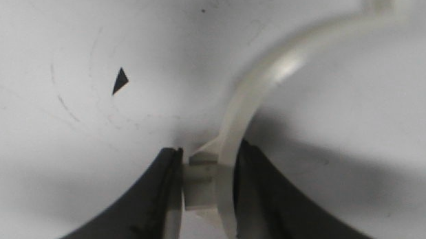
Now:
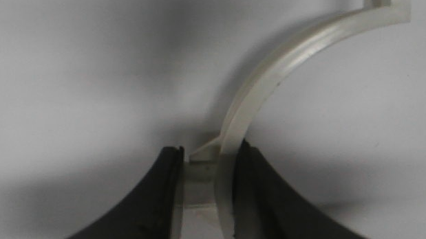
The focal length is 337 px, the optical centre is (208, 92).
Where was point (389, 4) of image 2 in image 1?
moved
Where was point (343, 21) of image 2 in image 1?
moved
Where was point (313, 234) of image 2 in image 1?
on the gripper
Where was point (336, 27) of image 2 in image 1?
moved
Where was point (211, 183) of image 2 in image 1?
moved
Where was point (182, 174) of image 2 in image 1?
on the gripper
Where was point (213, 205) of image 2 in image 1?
moved
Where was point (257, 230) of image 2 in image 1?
on the gripper
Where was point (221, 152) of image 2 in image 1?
moved
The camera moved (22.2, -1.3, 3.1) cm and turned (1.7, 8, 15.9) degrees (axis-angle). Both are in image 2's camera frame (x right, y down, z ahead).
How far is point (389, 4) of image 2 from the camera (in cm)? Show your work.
In image 1: it moved, so can't triangulate
Depth: about 10.9 cm
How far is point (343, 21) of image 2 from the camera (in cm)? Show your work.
In image 1: it moved, so can't triangulate
Depth: about 11.1 cm
